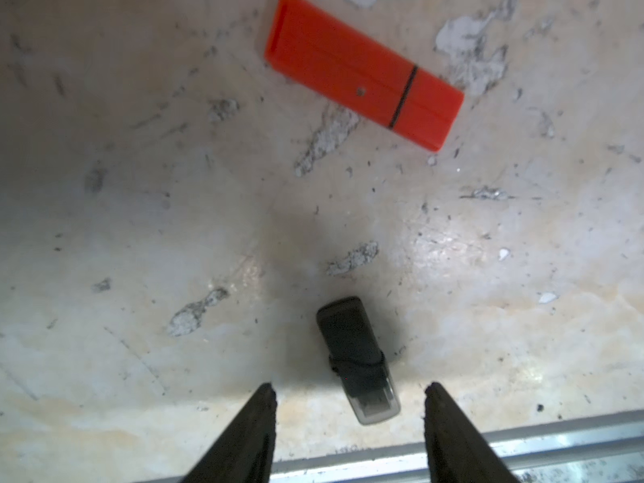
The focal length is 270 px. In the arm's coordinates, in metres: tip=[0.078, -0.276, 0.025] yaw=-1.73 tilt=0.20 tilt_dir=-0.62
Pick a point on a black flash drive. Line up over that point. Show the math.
Black flash drive: pixel (349, 335)
Spot straight below the gripper: (354, 371)
Offset right in the picture: about -0.001 m
Offset up in the picture: about 0.015 m
Picture right, in the arm's axes = (cos(yaw), sin(yaw)) = (cos(-1.73), sin(-1.73)) = (-0.159, -0.987)
Picture up, in the arm's axes = (-sin(yaw), cos(yaw)) = (0.987, -0.159)
Move = offset right * picture right + offset up * picture up = -0.001 * (-0.159, -0.987) + 0.015 * (0.987, -0.159) = (0.015, -0.001) m
Goal = tip + move = (0.078, -0.276) + (0.015, -0.001) = (0.093, -0.277) m
Distance to move = sqrt(0.015^2 + (-0.001)^2) = 0.015 m
Lined up already (within 0.02 m)? 0.015 < 0.02, so yes
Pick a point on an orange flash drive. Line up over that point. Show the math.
Orange flash drive: pixel (364, 75)
Spot straight below the gripper: (354, 371)
Offset right in the picture: about 0.003 m
Offset up in the picture: about 0.095 m
Picture right, in the arm's axes = (cos(yaw), sin(yaw)) = (cos(-1.73), sin(-1.73)) = (-0.159, -0.987)
Picture up, in the arm's axes = (-sin(yaw), cos(yaw)) = (0.987, -0.159)
Move = offset right * picture right + offset up * picture up = 0.003 * (-0.159, -0.987) + 0.095 * (0.987, -0.159) = (0.093, -0.018) m
Goal = tip + move = (0.078, -0.276) + (0.093, -0.018) = (0.171, -0.294) m
Distance to move = sqrt(0.093^2 + (-0.018)^2) = 0.095 m
Lined up already (within 0.02 m)? 0.095 >= 0.02, so no
